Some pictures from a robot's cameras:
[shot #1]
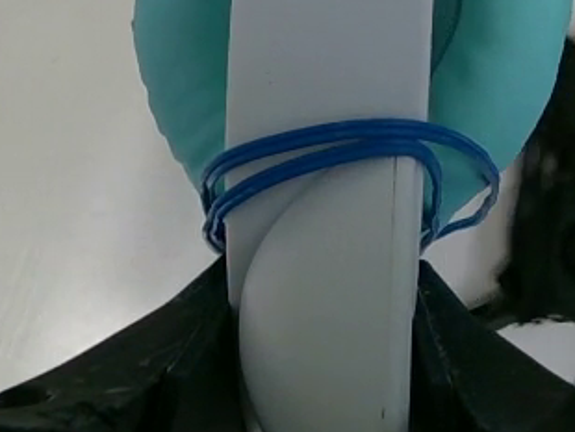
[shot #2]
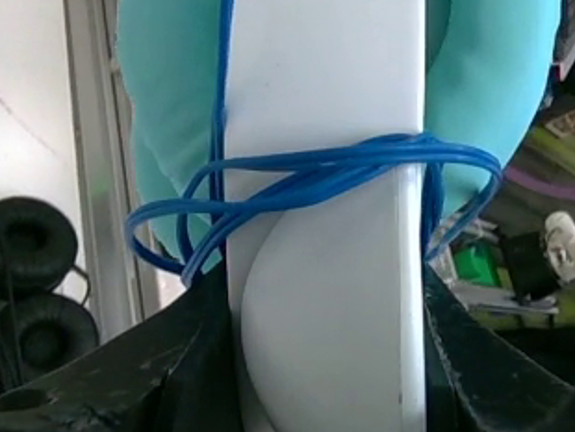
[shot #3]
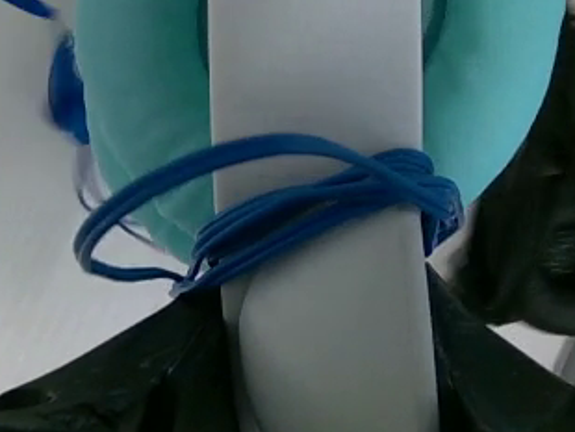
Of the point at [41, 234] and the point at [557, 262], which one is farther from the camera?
Given the point at [557, 262] and the point at [41, 234], the farther one from the lens is the point at [557, 262].
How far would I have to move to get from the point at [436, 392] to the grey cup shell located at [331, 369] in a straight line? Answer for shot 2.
The distance from the point at [436, 392] to the grey cup shell located at [331, 369] is 0.018 metres.
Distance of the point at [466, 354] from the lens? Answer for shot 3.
The camera is separated from the point at [466, 354] by 0.092 metres.
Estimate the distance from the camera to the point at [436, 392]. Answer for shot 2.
In camera coordinates, the point at [436, 392] has a depth of 0.091 metres.
